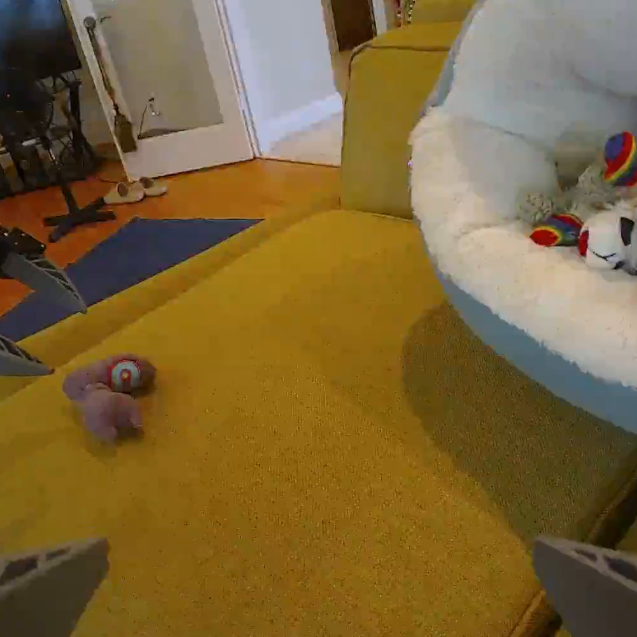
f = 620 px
**Would you mind estimating how wide the toy @ (x=102, y=387) is?
a. 76 mm
b. 116 mm
c. 49 mm
d. 32 mm**
a.

**How far does the camera sit from the toy @ (x=102, y=387)?
a. 266 mm
b. 126 mm
c. 560 mm
d. 1181 mm**
c.

